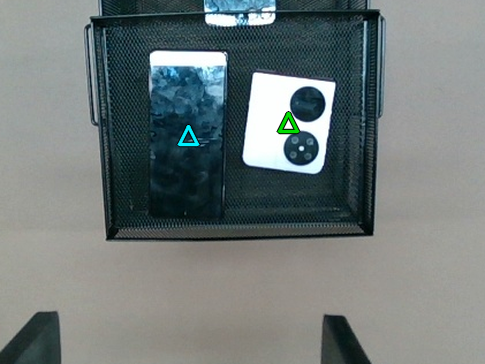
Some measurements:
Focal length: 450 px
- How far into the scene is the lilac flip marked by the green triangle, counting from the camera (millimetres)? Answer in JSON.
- {"estimate_mm": 402}
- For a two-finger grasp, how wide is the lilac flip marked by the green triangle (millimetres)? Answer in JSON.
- {"estimate_mm": 76}
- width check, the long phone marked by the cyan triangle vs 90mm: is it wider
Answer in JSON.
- {"estimate": false}
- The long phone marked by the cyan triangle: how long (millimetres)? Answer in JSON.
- {"estimate_mm": 155}
